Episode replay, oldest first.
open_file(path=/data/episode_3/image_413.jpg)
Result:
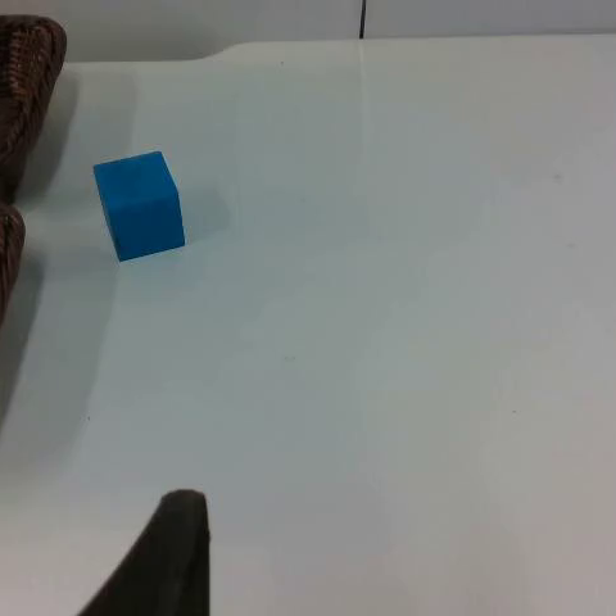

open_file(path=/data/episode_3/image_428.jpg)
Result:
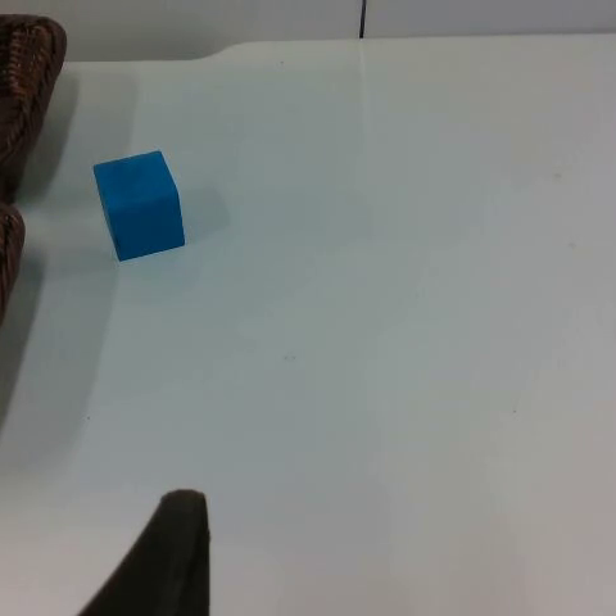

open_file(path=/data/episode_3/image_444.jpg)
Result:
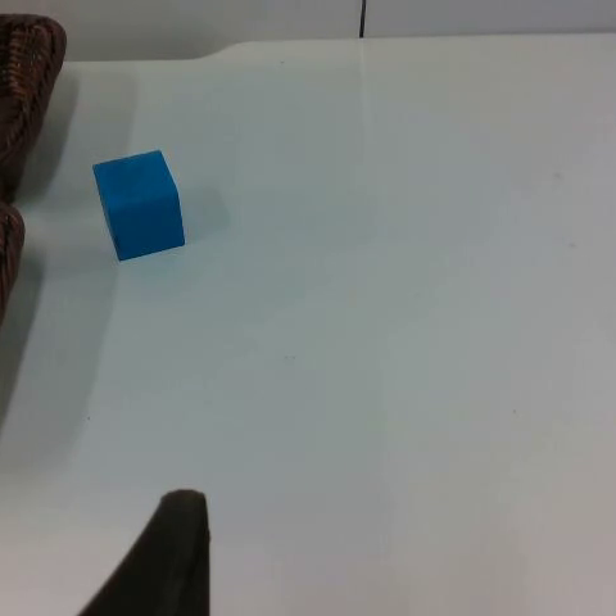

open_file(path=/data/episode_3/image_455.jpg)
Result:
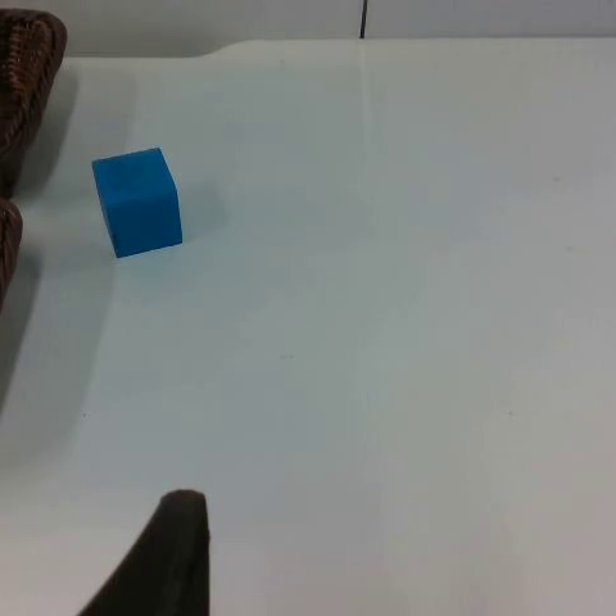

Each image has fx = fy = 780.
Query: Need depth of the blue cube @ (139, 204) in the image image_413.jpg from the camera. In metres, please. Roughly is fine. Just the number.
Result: 0.52
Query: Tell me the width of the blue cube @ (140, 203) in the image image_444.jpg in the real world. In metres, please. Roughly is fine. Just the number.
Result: 0.05
